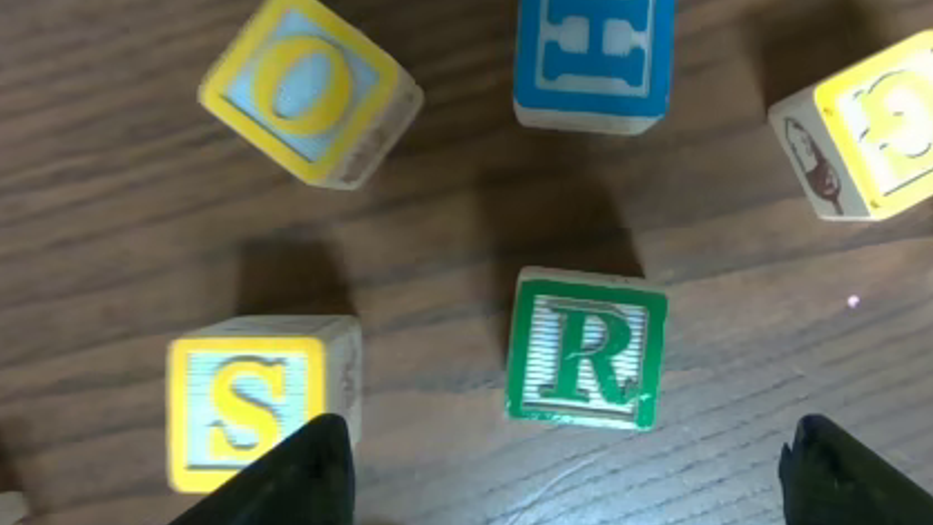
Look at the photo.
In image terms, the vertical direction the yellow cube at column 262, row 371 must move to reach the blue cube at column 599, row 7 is up.
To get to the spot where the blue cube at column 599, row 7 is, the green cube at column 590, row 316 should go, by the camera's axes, 2 millimetres to the right, 61 millimetres up and 1 millimetre forward.
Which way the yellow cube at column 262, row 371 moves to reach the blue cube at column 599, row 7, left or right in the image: right.
